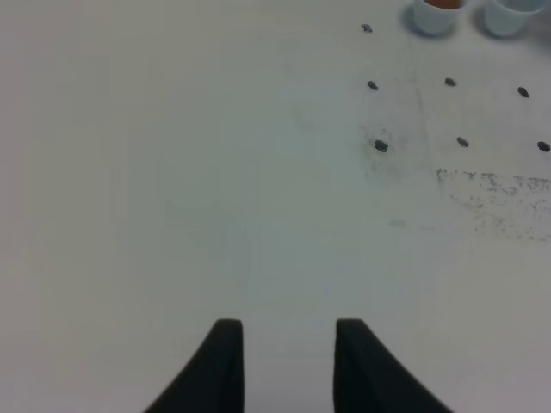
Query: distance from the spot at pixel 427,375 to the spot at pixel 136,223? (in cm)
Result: around 23.3cm
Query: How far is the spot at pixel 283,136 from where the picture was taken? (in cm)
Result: around 44.9cm
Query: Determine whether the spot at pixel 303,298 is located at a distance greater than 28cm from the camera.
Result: yes
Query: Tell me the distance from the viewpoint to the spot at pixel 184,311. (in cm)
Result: around 35.8cm
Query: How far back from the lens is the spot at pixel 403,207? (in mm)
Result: around 425mm
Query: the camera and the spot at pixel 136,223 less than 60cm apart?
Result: yes
